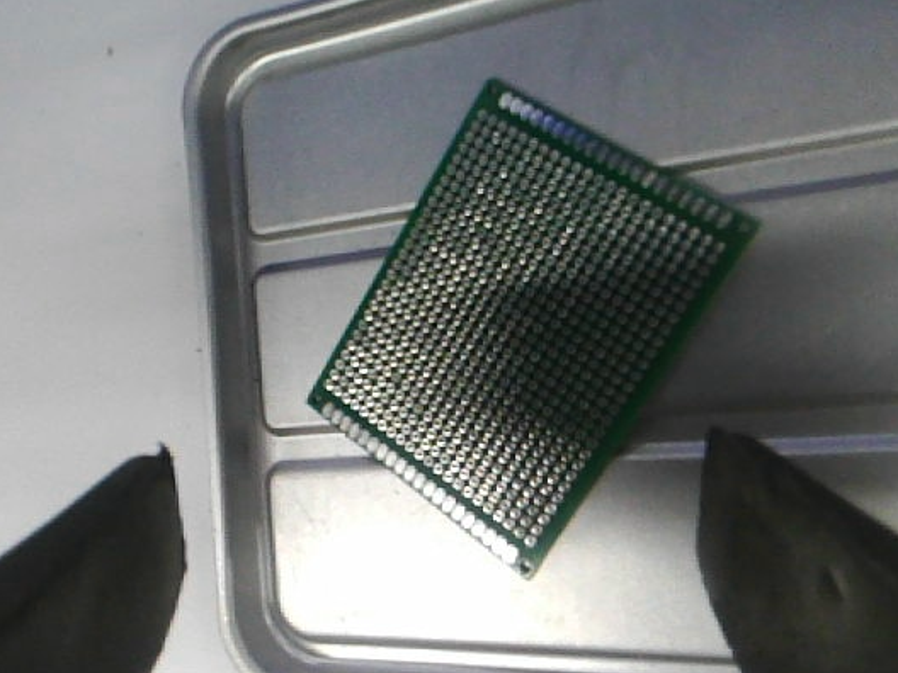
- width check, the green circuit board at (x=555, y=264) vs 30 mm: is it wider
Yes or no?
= yes
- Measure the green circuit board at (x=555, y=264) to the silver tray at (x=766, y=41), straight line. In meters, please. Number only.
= 0.056
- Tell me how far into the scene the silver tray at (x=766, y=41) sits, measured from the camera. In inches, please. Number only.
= 6.1
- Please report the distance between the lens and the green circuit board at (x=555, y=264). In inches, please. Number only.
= 6.5
